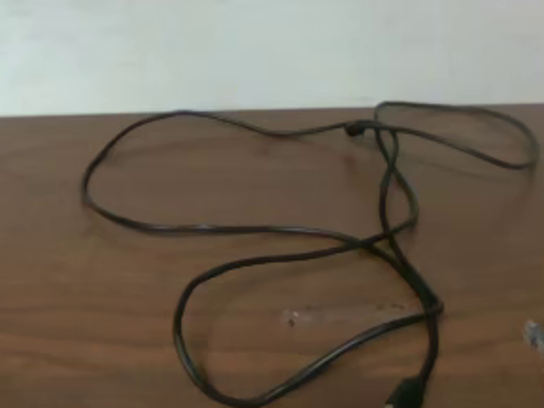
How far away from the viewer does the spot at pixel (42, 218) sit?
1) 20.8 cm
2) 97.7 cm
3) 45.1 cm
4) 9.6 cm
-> 3)
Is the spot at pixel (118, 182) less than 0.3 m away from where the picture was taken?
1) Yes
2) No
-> 2)
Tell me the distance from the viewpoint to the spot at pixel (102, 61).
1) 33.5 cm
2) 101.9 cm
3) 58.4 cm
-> 3)
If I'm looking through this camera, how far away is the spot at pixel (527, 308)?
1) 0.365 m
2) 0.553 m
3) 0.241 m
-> 1)
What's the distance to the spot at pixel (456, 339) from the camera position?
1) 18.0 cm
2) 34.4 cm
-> 2)
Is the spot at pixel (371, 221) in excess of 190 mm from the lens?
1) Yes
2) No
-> 1)
